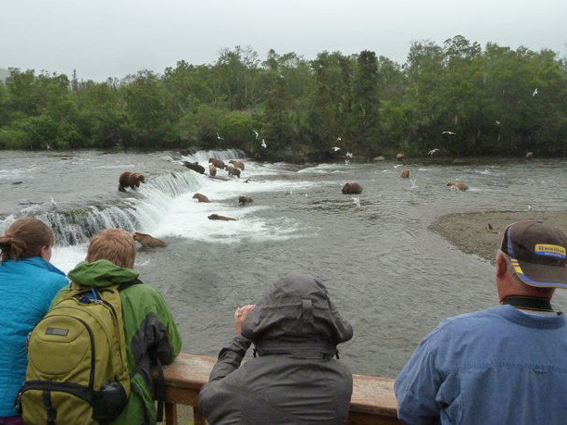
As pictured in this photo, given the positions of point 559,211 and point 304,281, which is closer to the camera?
point 304,281

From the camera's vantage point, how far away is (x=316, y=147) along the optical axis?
146ft

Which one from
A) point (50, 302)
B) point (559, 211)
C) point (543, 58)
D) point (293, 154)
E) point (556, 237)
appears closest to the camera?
point (556, 237)

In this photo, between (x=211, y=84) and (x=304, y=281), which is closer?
(x=304, y=281)

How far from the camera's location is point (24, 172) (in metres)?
22.9

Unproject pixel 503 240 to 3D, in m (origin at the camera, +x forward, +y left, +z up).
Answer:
(1.84, -0.85, -0.11)

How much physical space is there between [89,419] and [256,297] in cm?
715

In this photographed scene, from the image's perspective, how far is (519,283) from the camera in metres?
1.72

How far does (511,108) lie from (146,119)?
33.8 meters

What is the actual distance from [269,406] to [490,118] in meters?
48.7

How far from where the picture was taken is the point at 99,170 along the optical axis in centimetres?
2394

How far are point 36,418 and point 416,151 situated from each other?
4652cm

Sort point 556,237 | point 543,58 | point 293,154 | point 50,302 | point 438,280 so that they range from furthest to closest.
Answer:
1. point 543,58
2. point 293,154
3. point 438,280
4. point 50,302
5. point 556,237

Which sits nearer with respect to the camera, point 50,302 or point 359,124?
point 50,302

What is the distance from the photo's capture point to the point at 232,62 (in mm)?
68577

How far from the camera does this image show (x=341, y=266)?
1109cm

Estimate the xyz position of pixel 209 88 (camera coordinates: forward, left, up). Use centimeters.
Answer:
(6452, 993, 1673)

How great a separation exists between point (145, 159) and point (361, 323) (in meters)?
24.4

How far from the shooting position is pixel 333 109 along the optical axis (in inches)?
1829

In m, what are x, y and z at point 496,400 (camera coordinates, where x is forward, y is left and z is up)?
(1.59, -0.71, -0.63)

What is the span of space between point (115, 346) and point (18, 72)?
2360 inches

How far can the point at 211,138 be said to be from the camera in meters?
43.3

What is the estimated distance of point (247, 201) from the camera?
63.5 ft
